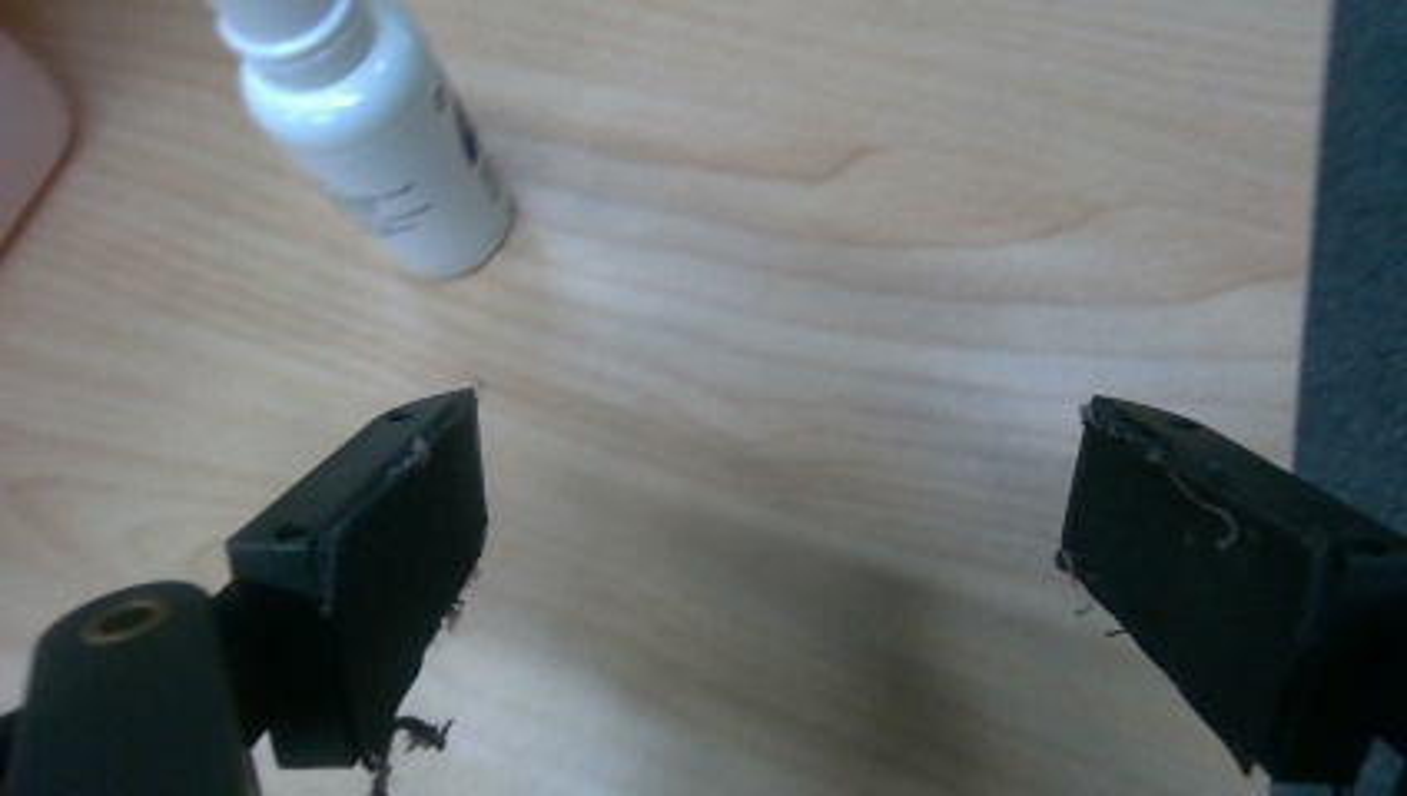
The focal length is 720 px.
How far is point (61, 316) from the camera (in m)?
0.164
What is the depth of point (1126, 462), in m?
0.082
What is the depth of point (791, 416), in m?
0.145
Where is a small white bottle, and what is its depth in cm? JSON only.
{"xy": [350, 94], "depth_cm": 11.1}
